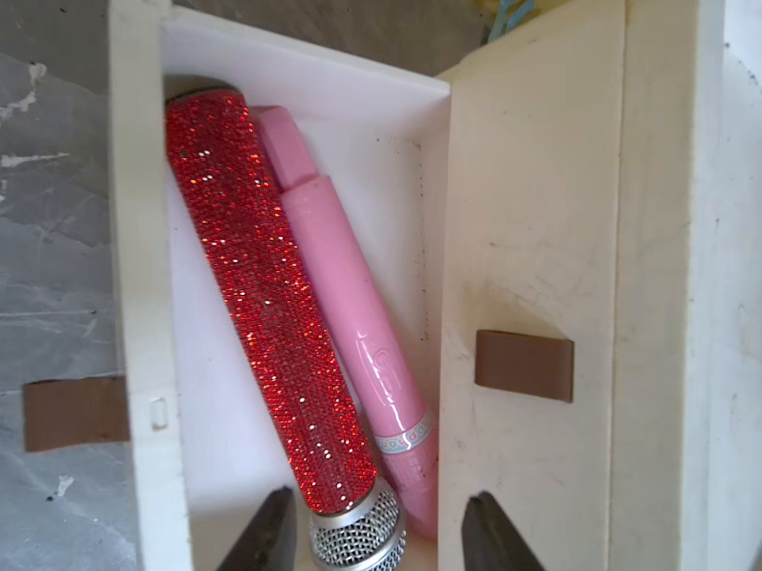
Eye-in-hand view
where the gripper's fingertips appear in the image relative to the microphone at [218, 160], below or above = below
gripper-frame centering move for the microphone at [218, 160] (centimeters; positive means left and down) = (+6.4, -5.4)
